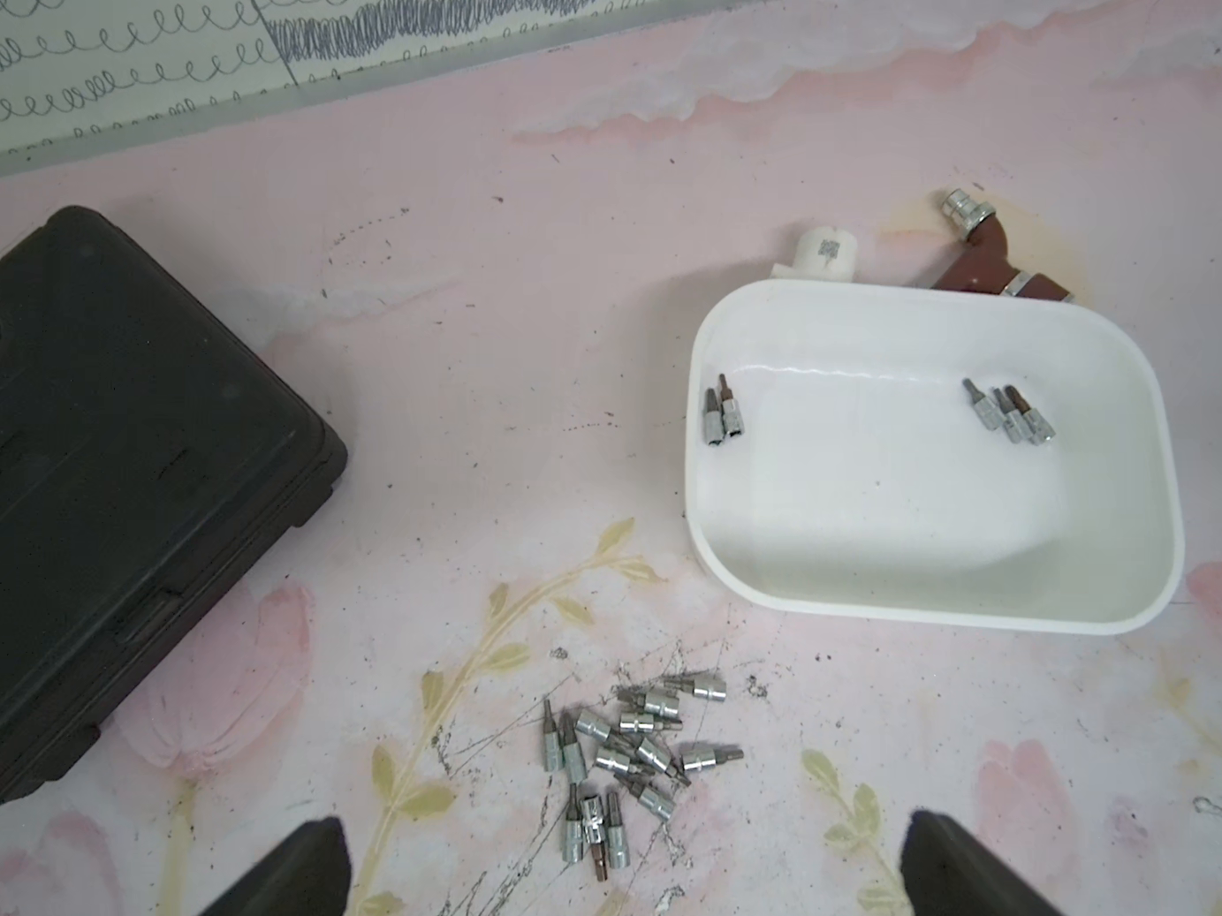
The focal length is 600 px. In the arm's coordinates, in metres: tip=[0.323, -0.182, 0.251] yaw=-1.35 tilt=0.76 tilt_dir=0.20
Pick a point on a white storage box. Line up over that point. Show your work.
White storage box: at (934, 496)
Where the gripper would land: (620, 754)
Error right in the picture ≈ 0.188 m
Error up in the picture ≈ 0.133 m
Picture right, in the arm's axes = (cos(yaw), sin(yaw)) = (cos(-1.35), sin(-1.35)) = (0.219, -0.976)
Picture up, in the arm's axes = (-sin(yaw), cos(yaw)) = (0.976, 0.219)
Move = error right × picture right + error up × picture up = 0.188 × (0.219, -0.976) + 0.133 × (0.976, 0.219) = (0.171, -0.154) m
New position = tip + move = (0.323, -0.182) + (0.171, -0.154) = (0.494, -0.336) m
Distance to move = √(0.171² + (-0.154)²) = 0.230 m
Lined up already (within 0.02 m)? 0.230 ≥ 0.02, so no
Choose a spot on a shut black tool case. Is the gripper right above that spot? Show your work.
Shut black tool case: at (16, 496)
Where the gripper would land: (620, 754)
Error right in the picture ≈ -0.280 m
Error up in the picture ≈ 0.110 m
Picture right, in the arm's axes = (cos(yaw), sin(yaw)) = (cos(-1.35), sin(-1.35)) = (0.219, -0.976)
Picture up, in the arm's axes = (-sin(yaw), cos(yaw)) = (0.976, 0.219)
Move = error right × picture right + error up × picture up = -0.280 × (0.219, -0.976) + 0.110 × (0.976, 0.219) = (0.046, 0.297) m
New position = tip + move = (0.323, -0.182) + (0.046, 0.297) = (0.369, 0.115) m
Distance to move = √(0.046² + 0.297²) = 0.301 m
Lined up (within 0.02 m)? 0.301 ≥ 0.02, so no
